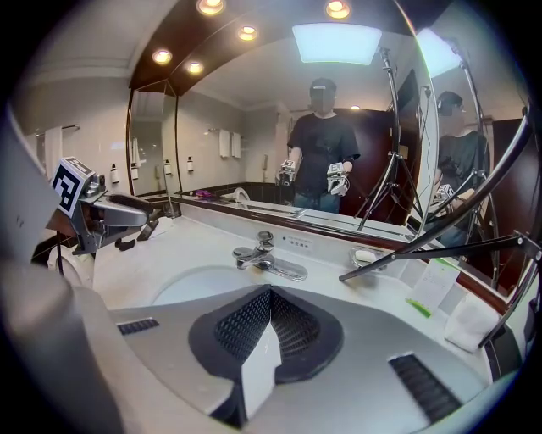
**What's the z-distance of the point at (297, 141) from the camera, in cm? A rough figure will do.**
92 cm

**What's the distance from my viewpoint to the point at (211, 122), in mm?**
1304 mm

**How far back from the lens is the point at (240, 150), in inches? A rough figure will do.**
69 in

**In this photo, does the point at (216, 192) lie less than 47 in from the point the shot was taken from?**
no

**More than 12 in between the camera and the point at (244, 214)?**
yes

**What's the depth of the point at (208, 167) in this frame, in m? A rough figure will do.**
1.45 m

